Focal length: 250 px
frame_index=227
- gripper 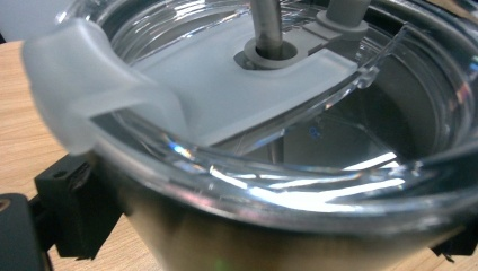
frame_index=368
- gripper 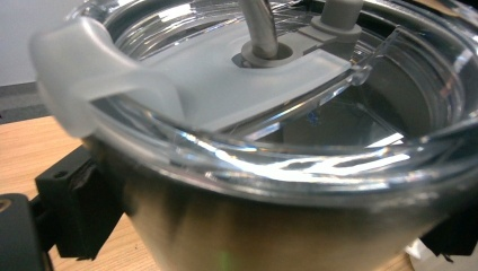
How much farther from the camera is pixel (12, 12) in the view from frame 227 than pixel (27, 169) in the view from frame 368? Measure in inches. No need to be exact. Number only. 37
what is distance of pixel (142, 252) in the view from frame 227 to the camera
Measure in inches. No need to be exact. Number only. 7
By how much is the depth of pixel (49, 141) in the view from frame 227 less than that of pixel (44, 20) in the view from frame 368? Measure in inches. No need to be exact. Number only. 42
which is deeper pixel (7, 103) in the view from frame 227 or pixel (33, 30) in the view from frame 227 pixel (33, 30) in the view from frame 227
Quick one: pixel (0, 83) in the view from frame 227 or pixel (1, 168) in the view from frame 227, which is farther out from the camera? pixel (0, 83) in the view from frame 227
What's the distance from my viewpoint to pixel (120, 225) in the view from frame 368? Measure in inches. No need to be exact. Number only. 11
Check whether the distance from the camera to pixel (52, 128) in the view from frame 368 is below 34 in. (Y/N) Y.
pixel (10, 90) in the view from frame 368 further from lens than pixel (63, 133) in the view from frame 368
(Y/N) Y.
